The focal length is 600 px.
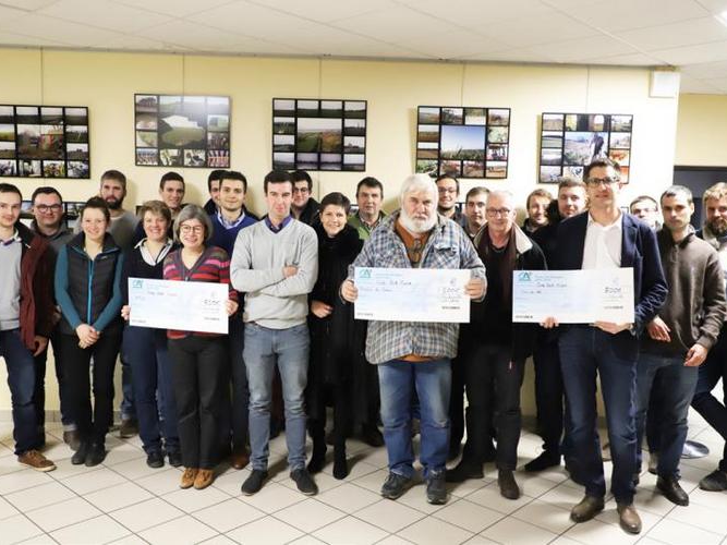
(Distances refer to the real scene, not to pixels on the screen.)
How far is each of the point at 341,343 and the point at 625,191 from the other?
2.73 meters

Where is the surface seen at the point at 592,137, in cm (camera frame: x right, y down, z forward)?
(178, -105, 463)

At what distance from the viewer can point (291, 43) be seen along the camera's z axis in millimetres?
4208

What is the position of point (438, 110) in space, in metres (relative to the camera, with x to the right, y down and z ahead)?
(0.58, -1.25, 4.60)

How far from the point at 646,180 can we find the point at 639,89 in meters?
0.70

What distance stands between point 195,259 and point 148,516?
53.0 inches

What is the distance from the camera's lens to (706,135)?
6.57 meters

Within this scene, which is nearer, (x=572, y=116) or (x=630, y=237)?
(x=630, y=237)

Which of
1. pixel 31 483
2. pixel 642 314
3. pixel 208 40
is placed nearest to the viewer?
pixel 642 314

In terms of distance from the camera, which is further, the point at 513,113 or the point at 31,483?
the point at 513,113

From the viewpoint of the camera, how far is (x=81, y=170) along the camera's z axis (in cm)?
455

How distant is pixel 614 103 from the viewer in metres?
4.63

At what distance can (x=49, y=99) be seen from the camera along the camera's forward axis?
14.8ft

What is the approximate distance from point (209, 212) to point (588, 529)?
3081mm

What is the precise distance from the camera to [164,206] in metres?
3.45

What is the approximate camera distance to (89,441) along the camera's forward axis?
371cm

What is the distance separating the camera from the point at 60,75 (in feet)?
14.8

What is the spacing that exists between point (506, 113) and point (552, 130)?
0.38 metres

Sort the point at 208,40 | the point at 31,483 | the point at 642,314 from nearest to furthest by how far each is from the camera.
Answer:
1. the point at 642,314
2. the point at 31,483
3. the point at 208,40

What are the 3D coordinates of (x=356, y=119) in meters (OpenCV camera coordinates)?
(-0.05, -1.18, 4.59)

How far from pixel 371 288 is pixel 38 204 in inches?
95.4

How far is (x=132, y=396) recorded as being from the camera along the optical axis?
13.9 feet
